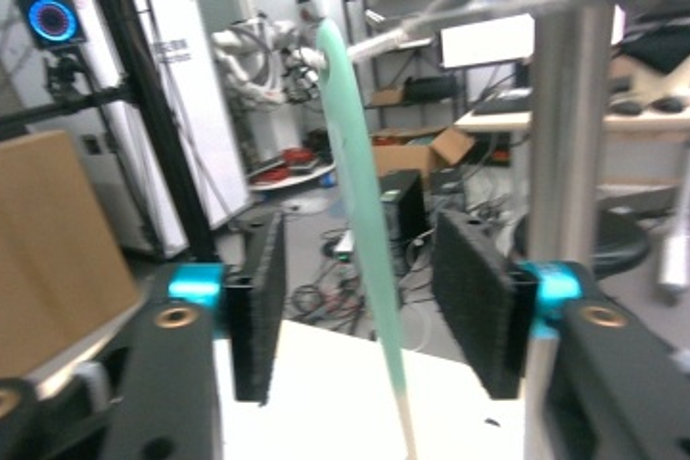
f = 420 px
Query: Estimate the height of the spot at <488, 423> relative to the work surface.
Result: It's 0.0 centimetres up.
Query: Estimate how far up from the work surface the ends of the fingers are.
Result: The drop is 33.0 centimetres.
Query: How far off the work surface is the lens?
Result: The camera is at 38.3 centimetres.
